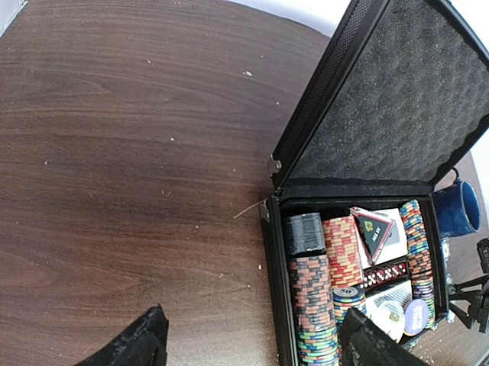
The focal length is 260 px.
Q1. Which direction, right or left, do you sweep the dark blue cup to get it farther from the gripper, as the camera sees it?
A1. right

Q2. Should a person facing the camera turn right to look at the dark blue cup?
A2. no

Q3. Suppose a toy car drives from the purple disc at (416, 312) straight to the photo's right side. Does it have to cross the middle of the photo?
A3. no

